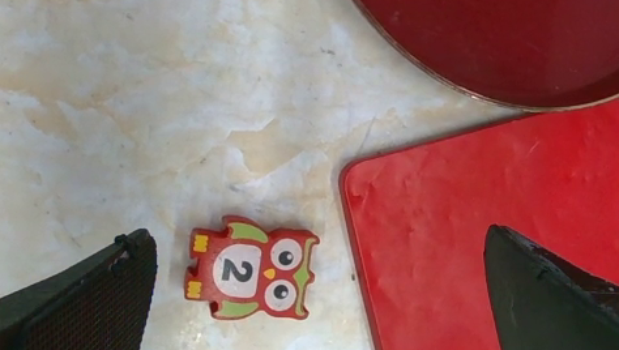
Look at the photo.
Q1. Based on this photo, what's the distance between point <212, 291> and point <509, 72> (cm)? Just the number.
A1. 22

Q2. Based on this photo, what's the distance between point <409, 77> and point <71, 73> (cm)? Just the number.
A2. 19

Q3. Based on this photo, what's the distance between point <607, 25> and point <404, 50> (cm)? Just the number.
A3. 16

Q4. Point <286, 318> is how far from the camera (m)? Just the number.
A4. 0.32

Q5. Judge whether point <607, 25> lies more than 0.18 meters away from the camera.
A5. yes

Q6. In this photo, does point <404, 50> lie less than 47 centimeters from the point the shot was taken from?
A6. yes

